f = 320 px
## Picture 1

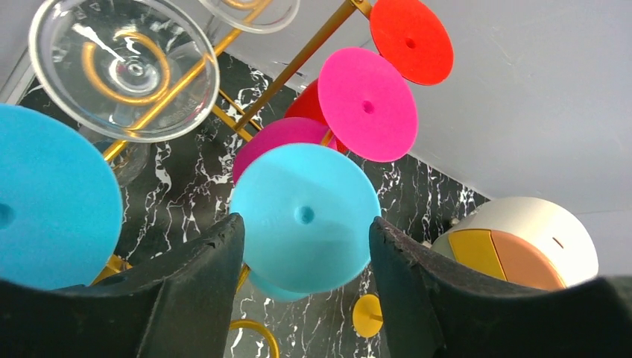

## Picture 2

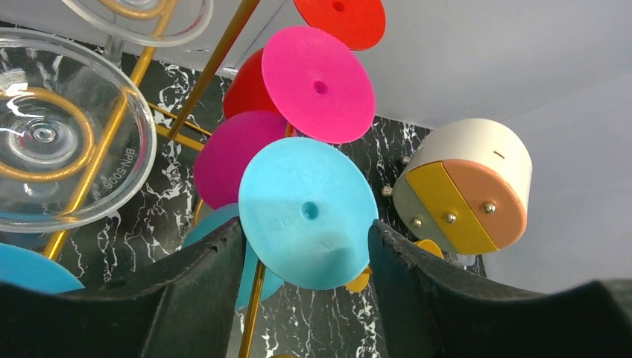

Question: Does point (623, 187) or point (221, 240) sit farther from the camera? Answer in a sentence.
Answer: The farther one is point (623, 187).

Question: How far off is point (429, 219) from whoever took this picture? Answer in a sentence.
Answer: It's about 26.1 inches away.

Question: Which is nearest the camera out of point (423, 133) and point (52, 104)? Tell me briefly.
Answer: Should be point (52, 104).

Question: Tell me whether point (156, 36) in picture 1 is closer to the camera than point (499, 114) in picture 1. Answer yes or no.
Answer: Yes.

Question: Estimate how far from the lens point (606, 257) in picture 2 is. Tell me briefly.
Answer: 29.4 inches.

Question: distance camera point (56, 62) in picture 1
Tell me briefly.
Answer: Roughly 4.6 inches.

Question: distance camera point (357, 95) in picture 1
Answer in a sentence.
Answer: That's 7.6 inches.

